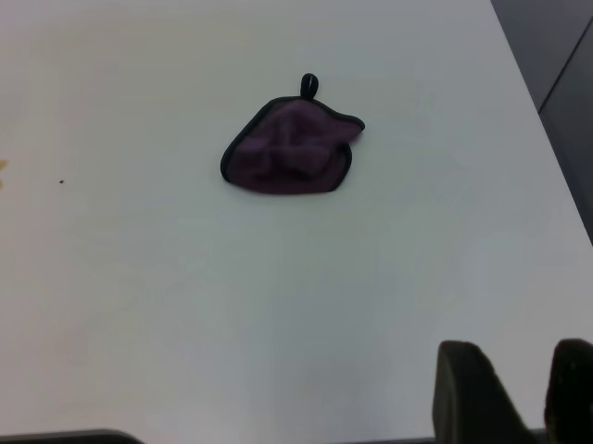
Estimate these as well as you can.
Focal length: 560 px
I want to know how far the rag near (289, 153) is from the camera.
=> about 0.564 m
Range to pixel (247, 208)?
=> about 0.575 m
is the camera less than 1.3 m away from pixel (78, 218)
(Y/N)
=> Y
